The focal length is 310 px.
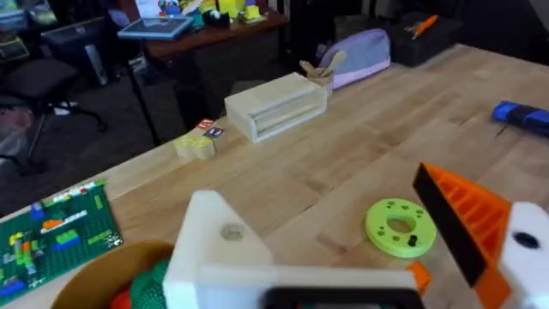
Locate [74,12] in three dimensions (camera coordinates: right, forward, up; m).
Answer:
(-2.056, 3.241, 1.507)

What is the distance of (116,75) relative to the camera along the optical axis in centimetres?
328.9

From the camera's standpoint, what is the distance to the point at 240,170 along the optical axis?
1.863 feet

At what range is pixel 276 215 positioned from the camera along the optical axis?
479mm

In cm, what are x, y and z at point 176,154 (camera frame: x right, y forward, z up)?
(-19.0, 61.8, 0.6)

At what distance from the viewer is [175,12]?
68.88 inches

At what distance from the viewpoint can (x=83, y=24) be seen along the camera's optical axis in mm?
2964

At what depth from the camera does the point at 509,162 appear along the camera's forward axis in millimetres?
528

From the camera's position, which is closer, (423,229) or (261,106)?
(423,229)

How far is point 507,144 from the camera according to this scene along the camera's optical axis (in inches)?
22.15

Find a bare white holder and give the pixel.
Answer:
(225, 249)

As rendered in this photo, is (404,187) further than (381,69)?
No

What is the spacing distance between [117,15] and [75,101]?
0.910 meters

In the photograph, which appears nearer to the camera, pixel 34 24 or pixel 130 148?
pixel 130 148

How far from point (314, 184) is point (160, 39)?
51.42 inches

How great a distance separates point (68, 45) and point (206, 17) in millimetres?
1997

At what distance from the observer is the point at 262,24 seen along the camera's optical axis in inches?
62.80

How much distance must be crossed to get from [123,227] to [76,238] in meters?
0.064
